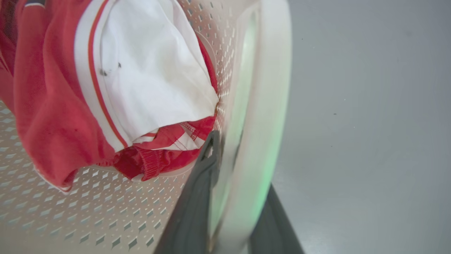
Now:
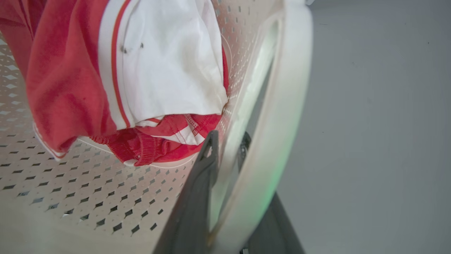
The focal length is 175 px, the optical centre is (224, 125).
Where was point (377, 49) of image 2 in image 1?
out of view
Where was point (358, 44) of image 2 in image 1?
out of view
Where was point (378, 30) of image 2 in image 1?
out of view
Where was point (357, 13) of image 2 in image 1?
out of view
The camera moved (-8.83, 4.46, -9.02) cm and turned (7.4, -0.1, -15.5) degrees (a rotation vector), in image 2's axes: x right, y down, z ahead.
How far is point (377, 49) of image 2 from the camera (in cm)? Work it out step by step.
In image 1: out of view, so can't triangulate
Depth ≈ 37.2 cm
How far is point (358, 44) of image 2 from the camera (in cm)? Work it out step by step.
In image 1: out of view, so can't triangulate
Depth ≈ 37.2 cm
